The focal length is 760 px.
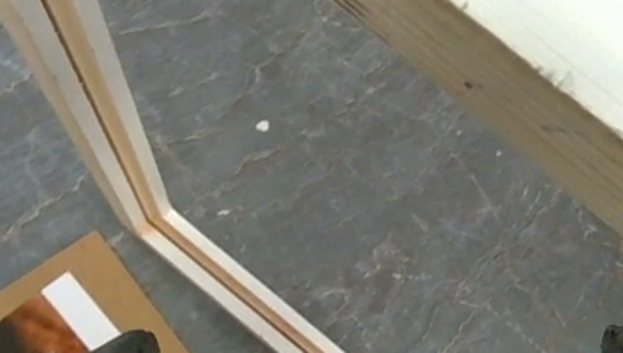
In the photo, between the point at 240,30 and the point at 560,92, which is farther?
the point at 240,30

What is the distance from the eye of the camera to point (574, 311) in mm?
410

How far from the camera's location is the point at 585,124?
88mm

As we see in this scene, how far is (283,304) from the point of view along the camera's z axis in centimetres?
39.7

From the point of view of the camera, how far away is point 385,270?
1.345 ft

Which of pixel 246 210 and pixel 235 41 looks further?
pixel 235 41

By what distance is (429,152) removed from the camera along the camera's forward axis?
1.435 feet

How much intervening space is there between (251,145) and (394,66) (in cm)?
9.8

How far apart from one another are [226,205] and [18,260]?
10.8cm

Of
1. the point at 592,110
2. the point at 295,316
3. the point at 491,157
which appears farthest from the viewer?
the point at 491,157

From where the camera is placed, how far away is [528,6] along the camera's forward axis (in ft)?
0.303

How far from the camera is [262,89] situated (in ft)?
1.457

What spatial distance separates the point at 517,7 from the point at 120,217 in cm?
32.2

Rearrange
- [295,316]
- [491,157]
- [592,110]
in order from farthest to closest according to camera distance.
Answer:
[491,157] > [295,316] > [592,110]

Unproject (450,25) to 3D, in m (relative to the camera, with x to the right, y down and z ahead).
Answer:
(0.018, -0.019, 0.096)

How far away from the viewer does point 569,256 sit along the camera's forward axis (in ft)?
1.382

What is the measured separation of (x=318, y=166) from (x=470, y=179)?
0.286 ft

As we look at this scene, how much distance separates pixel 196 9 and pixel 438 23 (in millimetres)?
379

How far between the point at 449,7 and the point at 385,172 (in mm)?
339

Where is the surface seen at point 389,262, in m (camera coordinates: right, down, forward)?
(0.043, 0.047, 0.412)

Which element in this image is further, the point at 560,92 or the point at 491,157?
the point at 491,157

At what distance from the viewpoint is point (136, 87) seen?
43.8cm

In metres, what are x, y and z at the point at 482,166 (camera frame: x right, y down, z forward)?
(0.100, -0.006, 0.437)
